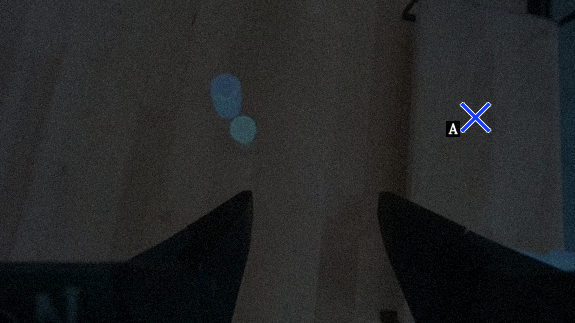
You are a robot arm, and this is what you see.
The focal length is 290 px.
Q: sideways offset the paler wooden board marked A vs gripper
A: right: 220 mm
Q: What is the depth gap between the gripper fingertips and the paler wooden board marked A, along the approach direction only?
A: approx. 253 mm
